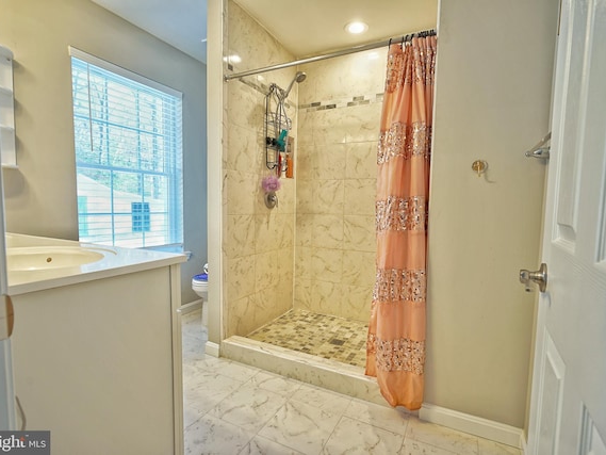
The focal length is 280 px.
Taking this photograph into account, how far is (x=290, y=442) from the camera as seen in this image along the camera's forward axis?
4.39ft

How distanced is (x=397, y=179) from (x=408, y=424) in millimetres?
1295

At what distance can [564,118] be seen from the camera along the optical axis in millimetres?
598

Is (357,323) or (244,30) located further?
(357,323)

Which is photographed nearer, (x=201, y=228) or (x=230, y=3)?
(x=230, y=3)

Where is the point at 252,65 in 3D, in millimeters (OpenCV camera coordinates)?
(-386, -1277, 2236)

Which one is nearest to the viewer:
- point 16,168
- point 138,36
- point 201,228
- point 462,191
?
point 462,191

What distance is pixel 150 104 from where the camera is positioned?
2637 mm

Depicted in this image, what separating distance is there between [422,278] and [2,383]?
144 cm

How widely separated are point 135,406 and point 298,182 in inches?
85.0

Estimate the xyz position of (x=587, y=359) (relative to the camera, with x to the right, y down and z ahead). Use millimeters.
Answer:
(434, 201, 404)

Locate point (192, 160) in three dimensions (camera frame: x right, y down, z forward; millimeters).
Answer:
(-1120, -685, 2932)

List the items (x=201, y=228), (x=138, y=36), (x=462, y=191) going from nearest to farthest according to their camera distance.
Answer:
(x=462, y=191) → (x=138, y=36) → (x=201, y=228)

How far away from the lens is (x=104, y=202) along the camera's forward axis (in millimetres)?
2381

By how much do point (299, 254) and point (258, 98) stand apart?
1477 mm

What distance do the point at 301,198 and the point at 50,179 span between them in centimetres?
189

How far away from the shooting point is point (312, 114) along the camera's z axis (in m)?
2.68

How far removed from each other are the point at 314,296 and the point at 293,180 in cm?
118

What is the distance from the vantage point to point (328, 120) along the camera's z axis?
2.61 meters

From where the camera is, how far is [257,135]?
91.7 inches

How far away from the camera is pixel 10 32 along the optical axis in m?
1.79

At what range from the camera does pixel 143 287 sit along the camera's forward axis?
103cm

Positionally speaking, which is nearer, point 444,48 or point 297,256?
point 444,48
